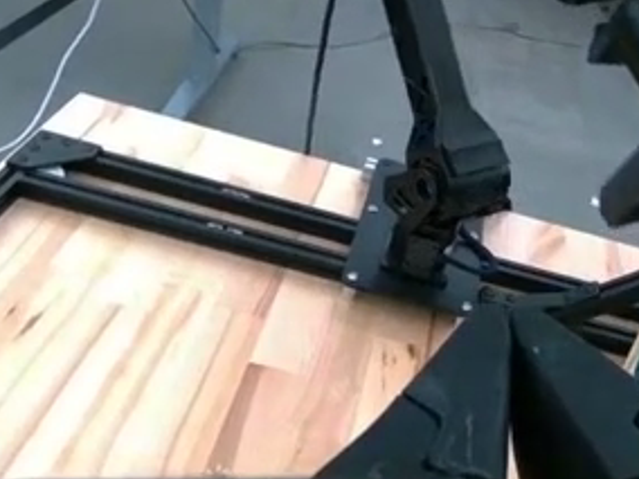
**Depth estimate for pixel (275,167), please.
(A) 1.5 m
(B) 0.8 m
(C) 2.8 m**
(B) 0.8 m

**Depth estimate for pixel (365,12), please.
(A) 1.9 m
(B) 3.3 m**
(B) 3.3 m

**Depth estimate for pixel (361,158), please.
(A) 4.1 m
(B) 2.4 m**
(B) 2.4 m

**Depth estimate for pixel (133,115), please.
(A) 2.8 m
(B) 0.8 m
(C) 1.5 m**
(B) 0.8 m

